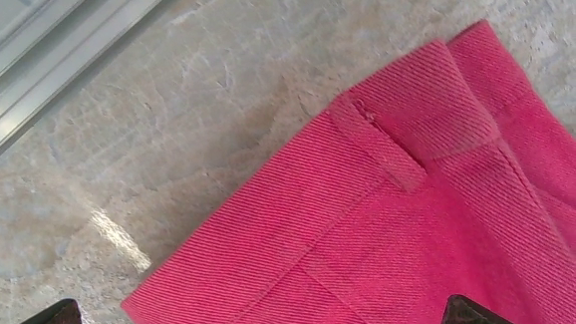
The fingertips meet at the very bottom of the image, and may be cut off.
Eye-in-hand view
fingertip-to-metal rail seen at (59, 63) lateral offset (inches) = left: 3.9
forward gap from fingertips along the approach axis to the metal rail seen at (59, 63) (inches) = 4.9
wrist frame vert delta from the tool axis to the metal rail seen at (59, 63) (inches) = up: 1.6
